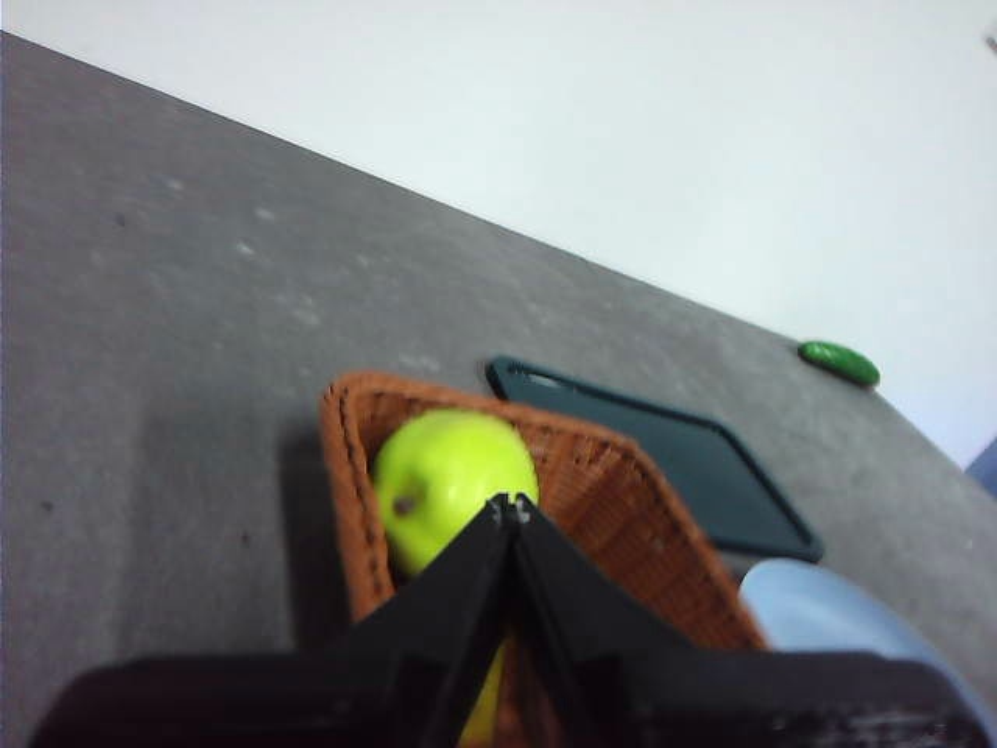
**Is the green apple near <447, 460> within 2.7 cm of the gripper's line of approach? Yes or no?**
No

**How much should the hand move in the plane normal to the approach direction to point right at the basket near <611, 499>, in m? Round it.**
Right: 0.06 m, then down: 0.13 m

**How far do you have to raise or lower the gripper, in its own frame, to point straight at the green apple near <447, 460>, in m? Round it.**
Down: 0.06 m

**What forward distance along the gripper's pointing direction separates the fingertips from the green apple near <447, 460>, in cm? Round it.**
14 cm

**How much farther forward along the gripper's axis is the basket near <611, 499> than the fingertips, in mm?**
241 mm

